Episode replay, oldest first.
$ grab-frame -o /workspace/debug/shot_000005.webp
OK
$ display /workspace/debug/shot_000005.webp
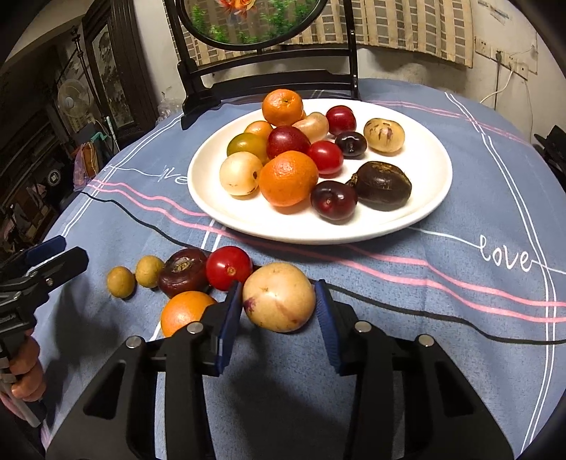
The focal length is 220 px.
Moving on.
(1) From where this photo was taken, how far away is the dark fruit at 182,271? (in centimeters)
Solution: 13.5 centimetres.
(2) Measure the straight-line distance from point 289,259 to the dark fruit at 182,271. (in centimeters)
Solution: 7.3 centimetres.
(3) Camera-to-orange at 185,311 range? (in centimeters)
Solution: 10.2 centimetres.
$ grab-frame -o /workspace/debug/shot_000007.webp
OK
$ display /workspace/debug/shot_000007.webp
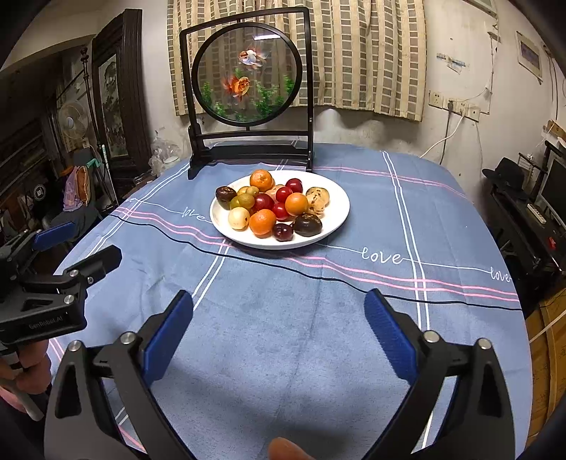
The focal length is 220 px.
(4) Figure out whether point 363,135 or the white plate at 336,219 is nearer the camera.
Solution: The white plate at 336,219.
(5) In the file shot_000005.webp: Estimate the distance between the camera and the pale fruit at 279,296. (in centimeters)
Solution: 10.5 centimetres.
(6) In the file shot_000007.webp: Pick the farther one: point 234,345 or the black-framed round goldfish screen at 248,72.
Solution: The black-framed round goldfish screen at 248,72.
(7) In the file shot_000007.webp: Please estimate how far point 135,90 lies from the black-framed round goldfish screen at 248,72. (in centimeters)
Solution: 130.7 centimetres.
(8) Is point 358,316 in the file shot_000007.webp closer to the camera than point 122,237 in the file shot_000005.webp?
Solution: No.
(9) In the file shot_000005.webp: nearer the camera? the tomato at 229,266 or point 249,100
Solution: The tomato at 229,266.
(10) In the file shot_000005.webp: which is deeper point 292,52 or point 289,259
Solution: Point 292,52.
